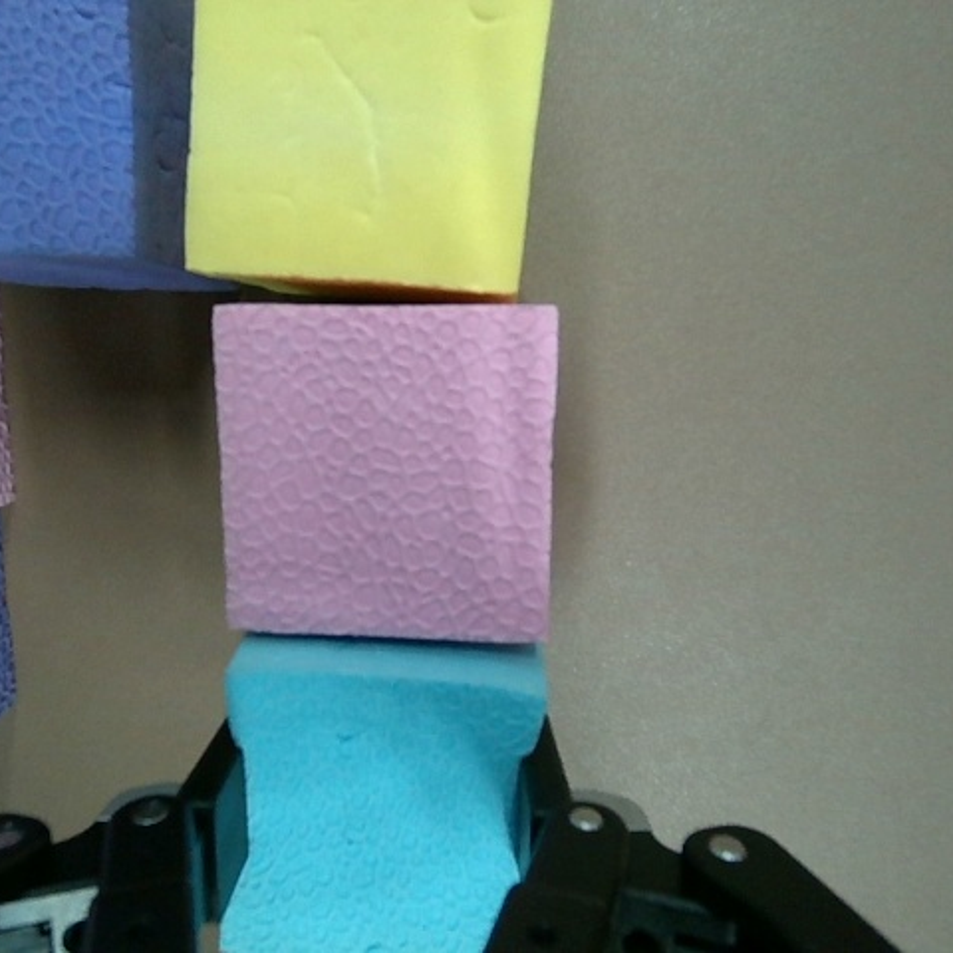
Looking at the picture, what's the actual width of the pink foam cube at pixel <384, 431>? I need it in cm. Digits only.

5.7

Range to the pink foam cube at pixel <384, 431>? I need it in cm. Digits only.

13.2

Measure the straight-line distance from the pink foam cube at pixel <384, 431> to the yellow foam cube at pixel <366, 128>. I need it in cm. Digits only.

5.1

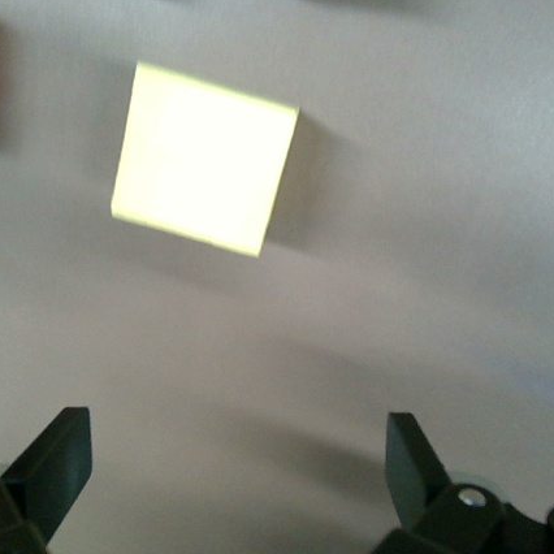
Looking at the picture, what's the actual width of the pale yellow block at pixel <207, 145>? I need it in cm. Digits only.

6.3

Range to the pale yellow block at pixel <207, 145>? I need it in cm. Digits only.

19.6

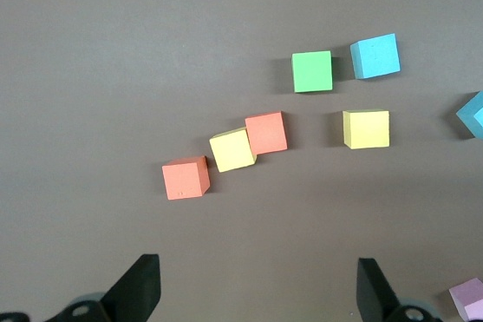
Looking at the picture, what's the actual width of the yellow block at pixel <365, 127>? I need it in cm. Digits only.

7.4

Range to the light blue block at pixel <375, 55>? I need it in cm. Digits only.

52.8

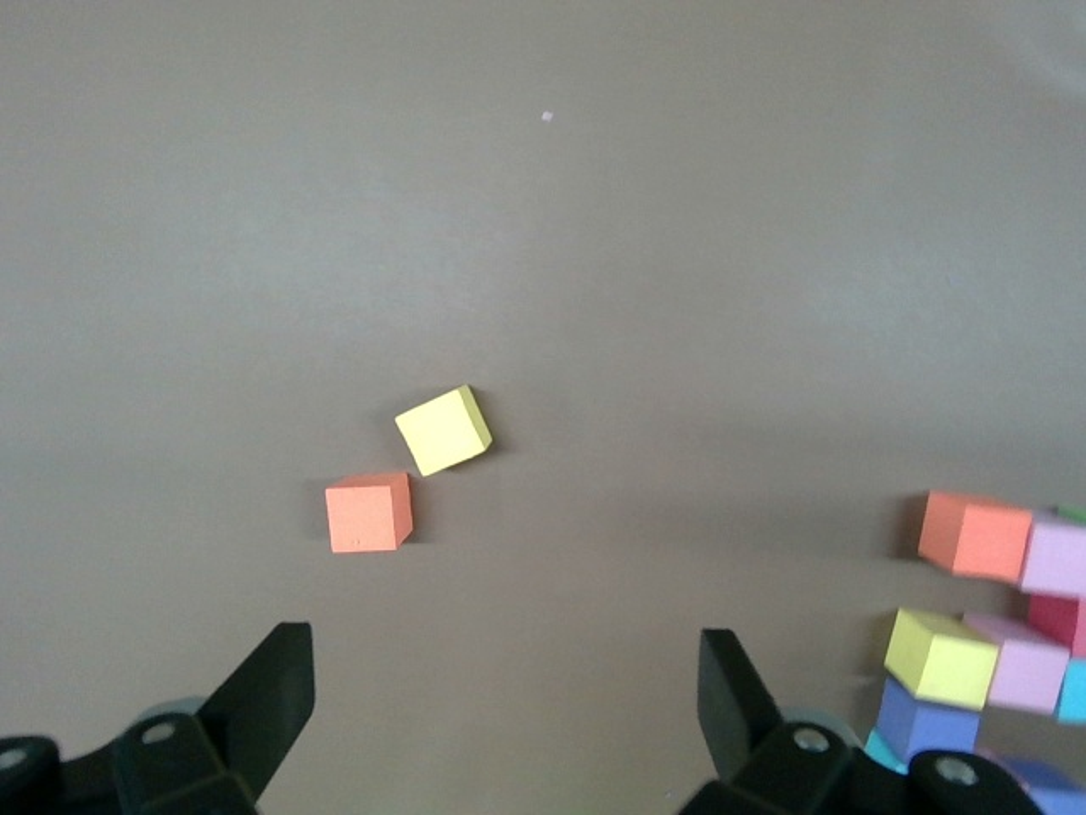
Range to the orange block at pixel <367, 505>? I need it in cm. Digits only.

58.9

